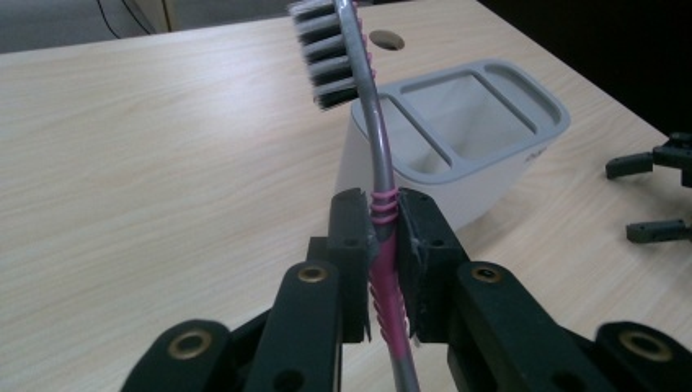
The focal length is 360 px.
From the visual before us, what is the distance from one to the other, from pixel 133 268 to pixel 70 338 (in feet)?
0.16

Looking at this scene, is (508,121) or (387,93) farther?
(508,121)

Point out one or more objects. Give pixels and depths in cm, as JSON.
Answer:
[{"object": "toothbrush", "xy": [381, 214], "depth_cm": 9.6}, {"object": "holder", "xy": [456, 129], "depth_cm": 30.3}]

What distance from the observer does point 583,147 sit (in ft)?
1.36

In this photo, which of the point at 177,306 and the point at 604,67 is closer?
the point at 177,306

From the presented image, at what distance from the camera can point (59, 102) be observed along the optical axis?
30.6cm

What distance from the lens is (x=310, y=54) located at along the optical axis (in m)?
0.09

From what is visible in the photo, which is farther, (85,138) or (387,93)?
(85,138)

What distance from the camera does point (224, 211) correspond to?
0.900ft

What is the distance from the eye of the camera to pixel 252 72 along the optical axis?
379 millimetres

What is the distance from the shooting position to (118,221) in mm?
254

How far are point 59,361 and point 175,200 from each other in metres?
0.12

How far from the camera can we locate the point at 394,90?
0.22 m

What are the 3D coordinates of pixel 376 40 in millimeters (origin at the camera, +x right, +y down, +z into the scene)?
(40, -209, 473)

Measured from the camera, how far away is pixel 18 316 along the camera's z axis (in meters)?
0.21

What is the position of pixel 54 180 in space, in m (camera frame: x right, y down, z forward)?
(-0.218, -0.012, 0.262)

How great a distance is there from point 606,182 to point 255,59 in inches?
16.14

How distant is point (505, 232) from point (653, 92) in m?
0.87
